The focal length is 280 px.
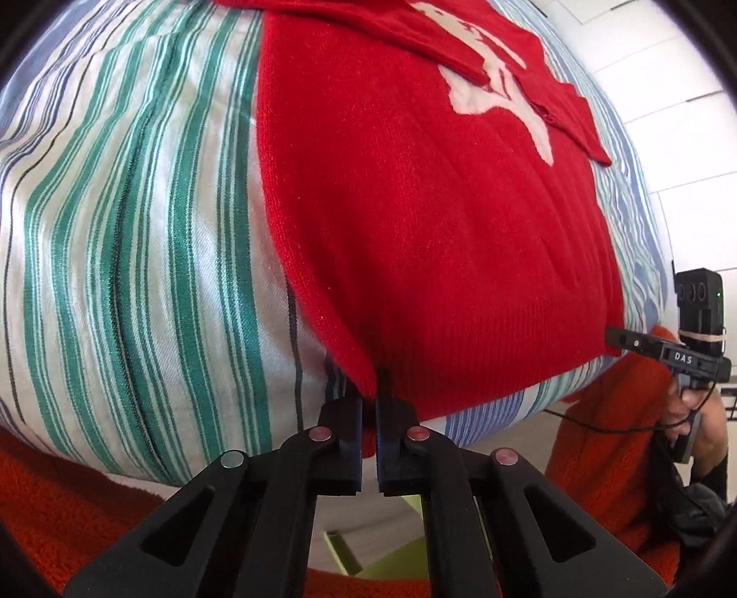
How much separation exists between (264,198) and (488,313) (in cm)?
10.7

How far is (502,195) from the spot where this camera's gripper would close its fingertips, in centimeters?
12.0

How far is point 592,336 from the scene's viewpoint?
0.551ft

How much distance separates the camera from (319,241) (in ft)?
0.324

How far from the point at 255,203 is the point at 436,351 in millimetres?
92

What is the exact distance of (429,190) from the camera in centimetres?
11.4

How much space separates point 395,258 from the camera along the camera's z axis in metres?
0.110

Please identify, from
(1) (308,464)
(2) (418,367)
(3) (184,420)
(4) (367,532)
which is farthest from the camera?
(4) (367,532)

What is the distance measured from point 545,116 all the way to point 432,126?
0.524 feet

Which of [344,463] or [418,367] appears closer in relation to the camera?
[344,463]

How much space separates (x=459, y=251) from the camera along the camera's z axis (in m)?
0.119

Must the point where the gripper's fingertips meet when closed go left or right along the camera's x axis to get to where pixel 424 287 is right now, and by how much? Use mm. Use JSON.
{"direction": "right", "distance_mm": 25}

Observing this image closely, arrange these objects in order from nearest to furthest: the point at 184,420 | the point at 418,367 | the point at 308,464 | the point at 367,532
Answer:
the point at 308,464, the point at 184,420, the point at 418,367, the point at 367,532

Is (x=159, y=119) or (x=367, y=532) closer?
(x=159, y=119)

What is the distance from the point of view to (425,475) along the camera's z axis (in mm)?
66

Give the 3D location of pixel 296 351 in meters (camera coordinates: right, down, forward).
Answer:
(-0.024, 0.017, 0.098)

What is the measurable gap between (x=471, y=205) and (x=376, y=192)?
1.98 inches

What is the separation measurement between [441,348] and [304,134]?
0.344ft

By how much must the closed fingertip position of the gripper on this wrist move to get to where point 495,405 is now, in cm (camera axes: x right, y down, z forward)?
(7.3, 2.2, 0.7)

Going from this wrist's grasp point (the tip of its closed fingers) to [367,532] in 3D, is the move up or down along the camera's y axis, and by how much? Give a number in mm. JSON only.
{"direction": "down", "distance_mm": 737}

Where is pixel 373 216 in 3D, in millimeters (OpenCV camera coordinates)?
(4, -33, 107)

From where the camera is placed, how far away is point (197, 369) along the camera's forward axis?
3.39 inches

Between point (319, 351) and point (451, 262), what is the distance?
66 millimetres

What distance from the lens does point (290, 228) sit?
9.2cm

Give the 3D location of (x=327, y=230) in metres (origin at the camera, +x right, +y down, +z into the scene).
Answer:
(-0.013, -0.026, 0.100)

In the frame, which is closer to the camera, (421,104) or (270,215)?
(270,215)

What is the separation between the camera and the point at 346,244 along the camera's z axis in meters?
0.104
